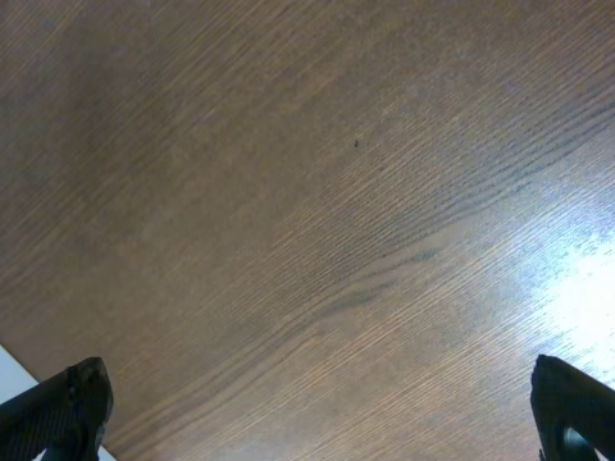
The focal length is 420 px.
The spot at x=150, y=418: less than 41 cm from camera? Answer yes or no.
yes
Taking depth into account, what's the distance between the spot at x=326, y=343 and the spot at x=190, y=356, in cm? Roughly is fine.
10 cm
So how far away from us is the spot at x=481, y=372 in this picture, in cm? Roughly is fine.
30 cm
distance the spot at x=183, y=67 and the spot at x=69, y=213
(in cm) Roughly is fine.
13 cm
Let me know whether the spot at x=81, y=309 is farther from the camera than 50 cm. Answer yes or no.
no
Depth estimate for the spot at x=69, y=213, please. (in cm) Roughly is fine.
30 cm
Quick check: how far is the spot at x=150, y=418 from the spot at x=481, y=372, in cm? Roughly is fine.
25 cm
